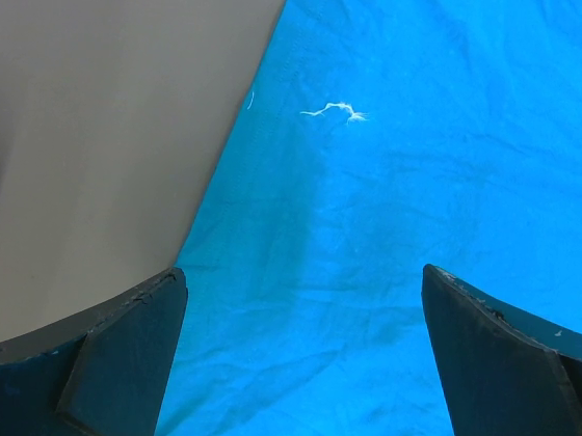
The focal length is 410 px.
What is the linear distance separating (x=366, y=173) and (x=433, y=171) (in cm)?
4.0

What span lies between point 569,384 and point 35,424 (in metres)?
0.089

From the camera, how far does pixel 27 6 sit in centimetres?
21.5

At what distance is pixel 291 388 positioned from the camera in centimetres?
20.4

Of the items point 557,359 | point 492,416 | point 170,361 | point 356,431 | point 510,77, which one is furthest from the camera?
point 510,77

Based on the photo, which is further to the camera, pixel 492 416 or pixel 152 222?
pixel 152 222

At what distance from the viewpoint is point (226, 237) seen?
8.30 inches

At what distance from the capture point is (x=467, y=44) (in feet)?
0.795

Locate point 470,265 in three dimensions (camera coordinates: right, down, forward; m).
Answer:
(0.099, 0.026, 0.220)

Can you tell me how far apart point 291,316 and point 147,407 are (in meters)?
0.103

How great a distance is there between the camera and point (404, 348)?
212 millimetres

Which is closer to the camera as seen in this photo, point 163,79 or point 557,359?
point 557,359

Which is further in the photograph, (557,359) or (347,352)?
(347,352)

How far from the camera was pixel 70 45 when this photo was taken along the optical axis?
0.710ft

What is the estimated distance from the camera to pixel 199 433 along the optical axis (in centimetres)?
19.7

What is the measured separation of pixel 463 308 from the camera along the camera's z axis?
0.354ft

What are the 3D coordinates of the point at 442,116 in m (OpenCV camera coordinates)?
(0.088, -0.059, 0.235)

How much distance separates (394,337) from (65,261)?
0.581ft

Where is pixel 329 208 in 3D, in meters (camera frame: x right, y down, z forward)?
(0.021, -0.005, 0.216)

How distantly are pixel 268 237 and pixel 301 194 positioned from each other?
0.029 metres

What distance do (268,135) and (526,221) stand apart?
154 mm

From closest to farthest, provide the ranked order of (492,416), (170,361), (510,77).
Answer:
(492,416) < (170,361) < (510,77)

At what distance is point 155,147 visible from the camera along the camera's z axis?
0.220 metres
